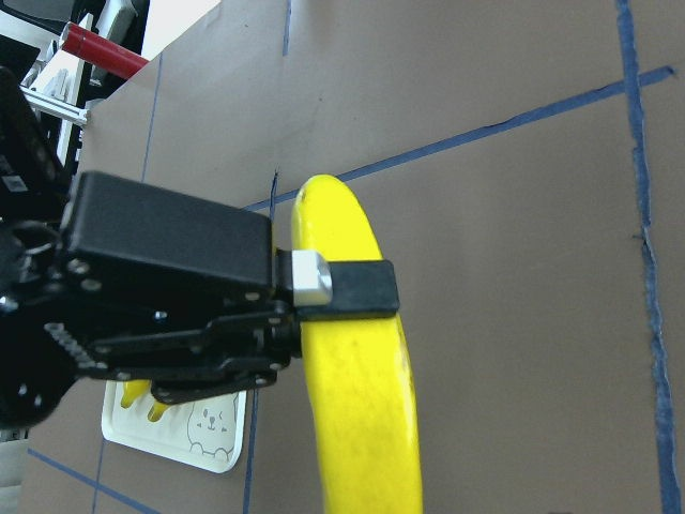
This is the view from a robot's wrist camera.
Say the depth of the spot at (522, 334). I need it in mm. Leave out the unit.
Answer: 360
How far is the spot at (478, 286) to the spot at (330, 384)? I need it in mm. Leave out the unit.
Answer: 249
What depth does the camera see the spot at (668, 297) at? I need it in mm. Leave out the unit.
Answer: 301
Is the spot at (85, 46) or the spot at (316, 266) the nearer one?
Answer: spot at (316, 266)
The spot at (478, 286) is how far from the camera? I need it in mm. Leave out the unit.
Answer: 393
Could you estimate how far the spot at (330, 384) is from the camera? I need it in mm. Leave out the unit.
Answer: 171
